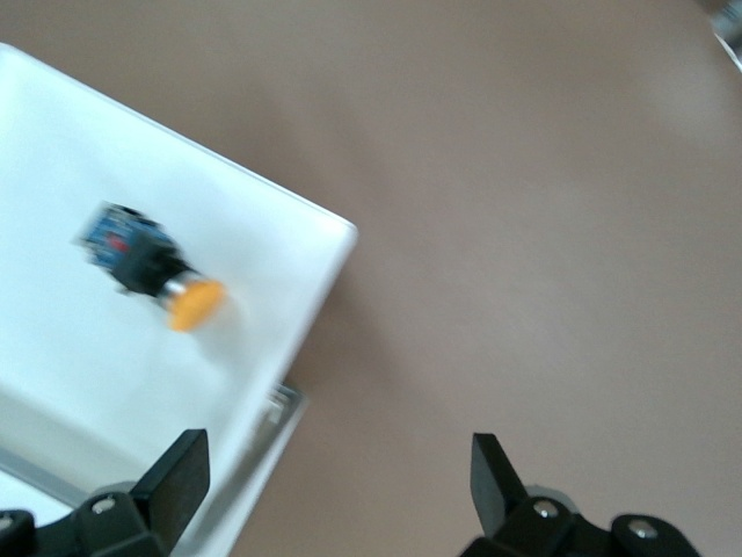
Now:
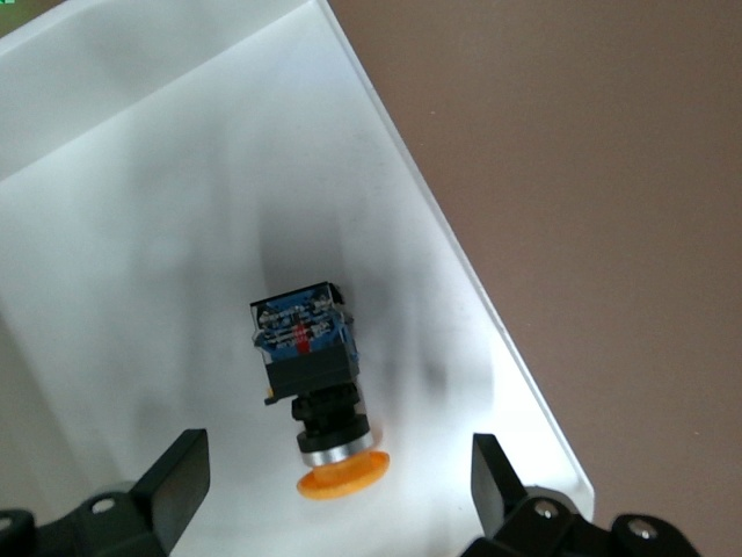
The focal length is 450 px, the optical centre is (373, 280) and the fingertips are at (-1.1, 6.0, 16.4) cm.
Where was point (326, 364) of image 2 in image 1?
[138, 248]
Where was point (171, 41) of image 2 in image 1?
out of view
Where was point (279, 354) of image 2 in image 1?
[112, 261]
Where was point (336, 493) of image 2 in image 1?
[202, 321]
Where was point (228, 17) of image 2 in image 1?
out of view
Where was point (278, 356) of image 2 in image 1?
[113, 263]
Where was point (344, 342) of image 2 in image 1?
[145, 231]
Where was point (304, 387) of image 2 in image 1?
[136, 269]
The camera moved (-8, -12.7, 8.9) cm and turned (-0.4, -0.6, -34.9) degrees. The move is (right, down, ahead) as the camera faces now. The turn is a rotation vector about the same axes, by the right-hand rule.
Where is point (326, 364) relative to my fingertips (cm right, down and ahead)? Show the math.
Match in image 1: (138, 248)
Lens distortion: small
With the camera's turn undone = (138, 248) rotated by (0.4, 0.6, 34.9) degrees = (204, 118)
Shift in y = 118 - 364 = -246 px
Pixels from centre = 118 - 280 = -162 px
Depth = (focal length * move down - pixels from centre * move ahead) / shift = (450 * (-12.7) - (-162) * 8.9) / (-246) = (-5715 - (-1441.8)) / (-246) = -4273.2 / (-246) = 17.4 cm
Right of the camera = (x - centre x) * depth / focal length = (326 - 373) * 17.4 / 450 = -1.8 cm
Down from the camera = (y - centre y) * depth / focal length = (364 - 280) * 17.4 / 450 = 3.2 cm
From the fingertips = (right, down, depth) - fingertips = (-1.8, 3.2, 17.4) - (-1.1, 6.0, 16.4) = (-0.7, -2.8, 1.0) cm
Between the fingers? no
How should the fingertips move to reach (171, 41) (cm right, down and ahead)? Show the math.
Match in image 1: out of view, so can't triangulate
Depth by eye ≈ 19.0 cm
Right of the camera ≈ -8.7 cm
Down from the camera ≈ -10.2 cm
From the fingertips = (right, down, depth) - fingertips = (-8.7, -10.2, 19.0) - (-1.1, 6.0, 16.4) = (-7.6, -16.2, 2.6) cm
Between the fingers? no
